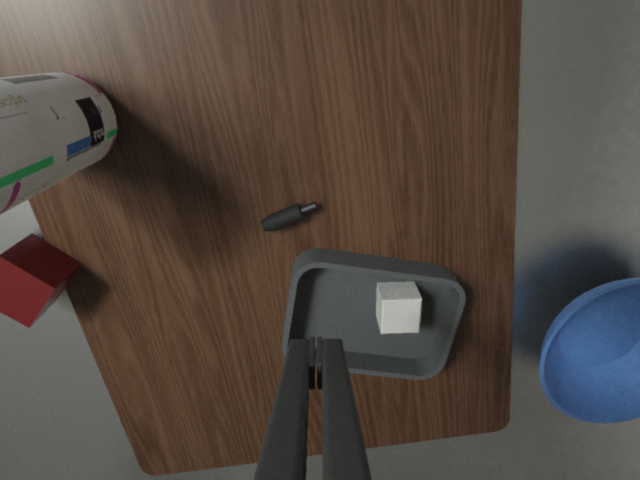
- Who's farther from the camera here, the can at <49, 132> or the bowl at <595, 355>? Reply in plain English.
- Between the can at <49, 132> and the bowl at <595, 355>, the more distant from the lens is the bowl.
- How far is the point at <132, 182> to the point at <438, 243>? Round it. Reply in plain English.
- The distance of the point at <132, 182> from the point at <438, 243> is about 20 centimetres.
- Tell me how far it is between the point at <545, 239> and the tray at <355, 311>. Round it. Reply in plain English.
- Going straight from the point at <545, 239> to the tray at <355, 311> covers 14 centimetres.
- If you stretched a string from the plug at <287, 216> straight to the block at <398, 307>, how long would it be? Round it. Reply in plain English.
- Between the plug at <287, 216> and the block at <398, 307>, the distance is 9 centimetres.
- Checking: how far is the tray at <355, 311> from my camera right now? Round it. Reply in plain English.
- The camera depth at the tray at <355, 311> is 32 centimetres.
